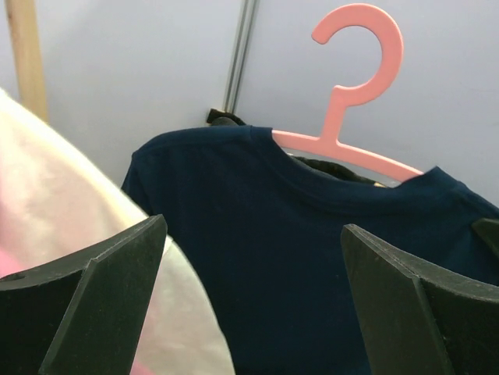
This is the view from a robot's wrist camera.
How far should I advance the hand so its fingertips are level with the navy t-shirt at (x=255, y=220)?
11.1 cm.

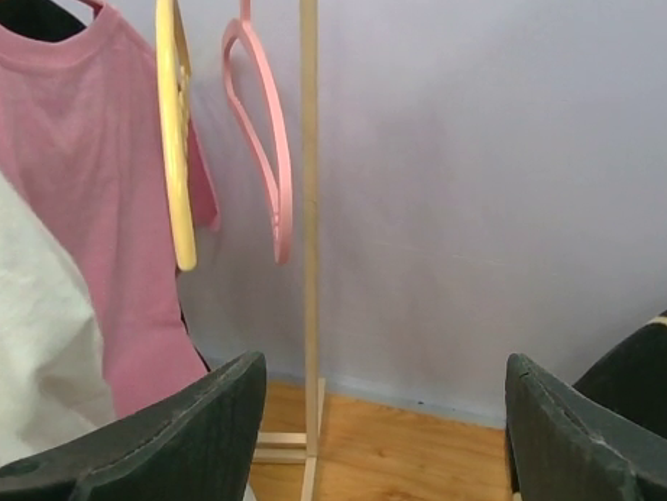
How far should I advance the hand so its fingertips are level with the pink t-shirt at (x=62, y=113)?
31.0 cm.

